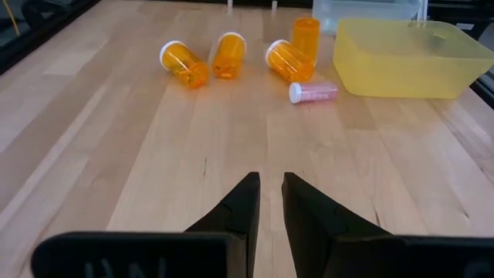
- Please state the horizontal and vertical adjustment that aligns the gripper's axis with the pink bottle at (318, 91).
1: 8.3 centimetres to the right; 0.3 centimetres up 2: 8.3 centimetres to the left; 0.3 centimetres up
- 1
- Please state the horizontal and vertical adjustment that aligns the gripper's axis with the yellow bin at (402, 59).
1: 18.3 centimetres to the left; 4.6 centimetres down 2: 18.3 centimetres to the left; 4.6 centimetres up 3: 18.3 centimetres to the right; 4.6 centimetres up 4: 18.3 centimetres to the right; 4.6 centimetres down
- 3
- Please state the horizontal and vertical adjustment that aligns the gripper's axis with the orange bottle at (181, 62).
1: 10.6 centimetres to the left; 4.1 centimetres down 2: 10.6 centimetres to the right; 4.1 centimetres up 3: 10.6 centimetres to the right; 4.1 centimetres down 4: 10.6 centimetres to the left; 4.1 centimetres up
- 4
- What's the range from the camera to the yellow bin?
1: 49.9 centimetres 2: 31.4 centimetres
- 2
